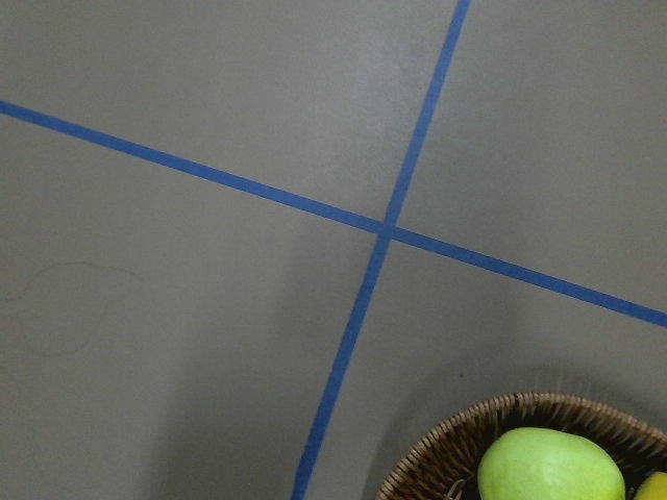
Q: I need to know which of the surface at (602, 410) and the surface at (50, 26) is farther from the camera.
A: surface at (50, 26)
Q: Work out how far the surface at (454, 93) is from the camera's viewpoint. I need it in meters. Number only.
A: 0.386
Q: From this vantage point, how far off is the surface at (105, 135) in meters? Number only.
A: 0.372
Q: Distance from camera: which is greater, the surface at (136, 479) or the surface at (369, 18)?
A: surface at (369, 18)
